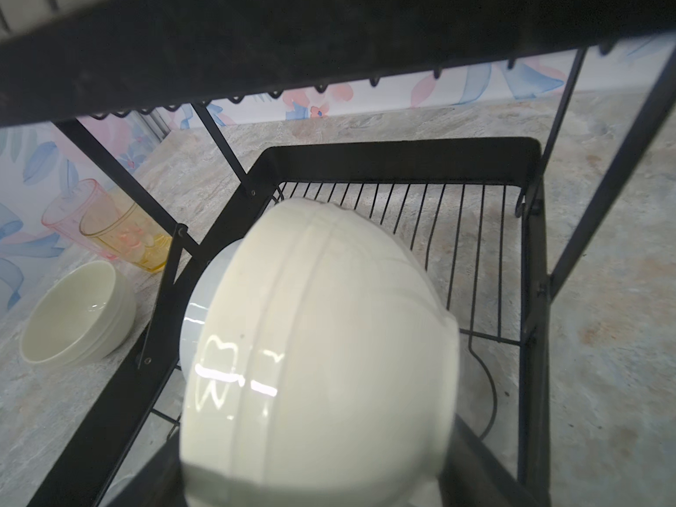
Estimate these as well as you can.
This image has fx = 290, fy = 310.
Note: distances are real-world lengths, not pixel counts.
Estimate the distance that separates the spot at x=576, y=443 and the spot at x=654, y=191.
Answer: roughly 22.0 centimetres
Estimate the distance that separates the spot at x=163, y=77 and the spot at x=296, y=277.
Answer: roughly 4.6 centimetres
Distance of the spot at x=163, y=77 from the lens?
Answer: roughly 5.3 centimetres
farther from camera: the spot at x=348, y=312 than the spot at x=503, y=177?
Answer: no
What's the distance to the spot at x=654, y=191 from the camera position?
Answer: roughly 27.3 centimetres
please estimate depth for the spot at x=296, y=277
Answer: roughly 7.1 centimetres
